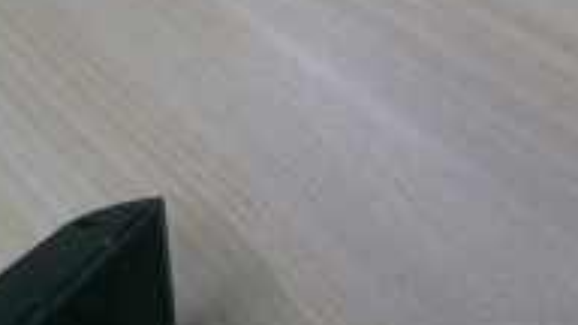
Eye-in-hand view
Q: If you stretched a string from the surface at (212, 118) straight to the bare wooden table at pixel (416, 43), how long would it be?
A: 4.1 cm
Q: In this picture, how far from the camera is the bare wooden table at pixel (416, 43)?
A: 12.3 cm
Q: depth from camera for the surface at (4, 200)
A: 12.0 cm
Q: For this image, determine the depth of the surface at (236, 127).
A: 12.0 cm
Q: Measure the surface at (236, 127) to the surface at (395, 13), straight line.
A: 3.9 cm
Q: Need depth of the surface at (212, 118) from the camera.
A: 12.2 cm
